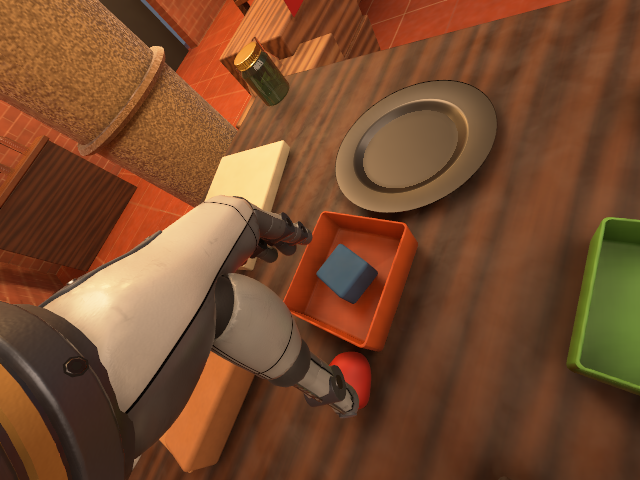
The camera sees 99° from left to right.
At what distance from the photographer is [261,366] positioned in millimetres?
105

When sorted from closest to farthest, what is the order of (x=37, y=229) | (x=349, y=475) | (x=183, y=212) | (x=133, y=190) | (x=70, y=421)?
(x=70, y=421), (x=349, y=475), (x=183, y=212), (x=37, y=229), (x=133, y=190)

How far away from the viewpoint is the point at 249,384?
0.43 meters

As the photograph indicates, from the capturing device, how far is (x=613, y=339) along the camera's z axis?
0.25 metres

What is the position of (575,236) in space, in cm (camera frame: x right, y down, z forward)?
(27.8, -0.4, 30.1)

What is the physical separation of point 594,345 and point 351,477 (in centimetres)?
28.9

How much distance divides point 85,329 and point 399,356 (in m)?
0.34

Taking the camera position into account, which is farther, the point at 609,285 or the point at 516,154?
the point at 516,154

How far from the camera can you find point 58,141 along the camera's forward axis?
3.42 metres

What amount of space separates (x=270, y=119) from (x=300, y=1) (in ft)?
2.42

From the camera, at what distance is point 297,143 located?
0.64 metres

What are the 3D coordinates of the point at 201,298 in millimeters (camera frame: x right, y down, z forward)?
(-35, 17, 82)

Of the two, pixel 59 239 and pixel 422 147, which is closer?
pixel 422 147

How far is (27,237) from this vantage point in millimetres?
2686

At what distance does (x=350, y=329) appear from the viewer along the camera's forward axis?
1.275 feet

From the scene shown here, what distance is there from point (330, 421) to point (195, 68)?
4.93 metres

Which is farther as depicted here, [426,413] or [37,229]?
[37,229]

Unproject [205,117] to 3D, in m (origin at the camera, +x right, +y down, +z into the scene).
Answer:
(-0.462, -0.494, 1.118)

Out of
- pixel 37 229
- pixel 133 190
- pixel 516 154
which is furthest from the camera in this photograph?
pixel 133 190

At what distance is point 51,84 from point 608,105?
1.24m

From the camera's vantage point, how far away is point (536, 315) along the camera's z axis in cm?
29.2

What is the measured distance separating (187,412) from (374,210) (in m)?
0.41

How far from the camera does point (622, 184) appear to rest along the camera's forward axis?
29.8 centimetres
